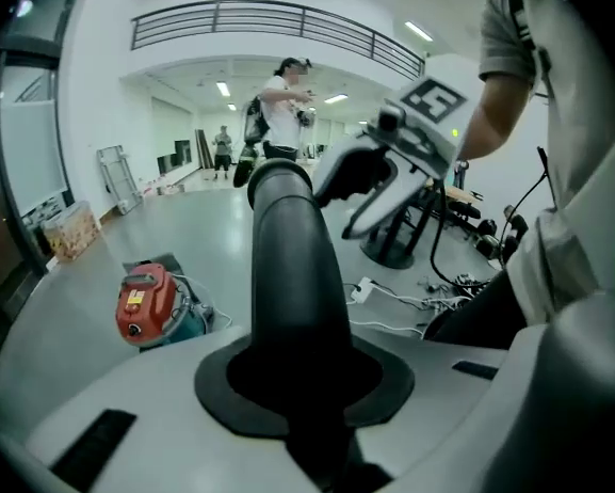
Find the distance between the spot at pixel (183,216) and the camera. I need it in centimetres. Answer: Approximately 178.0 cm
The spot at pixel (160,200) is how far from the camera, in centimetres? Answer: Approximately 220.4 cm
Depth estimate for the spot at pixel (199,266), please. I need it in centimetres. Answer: Approximately 111.9 cm
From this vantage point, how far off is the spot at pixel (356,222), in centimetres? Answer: Approximately 12.7 cm
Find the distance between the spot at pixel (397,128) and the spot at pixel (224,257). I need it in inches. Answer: Approximately 54.1 in
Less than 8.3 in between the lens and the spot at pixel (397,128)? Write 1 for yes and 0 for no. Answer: 1
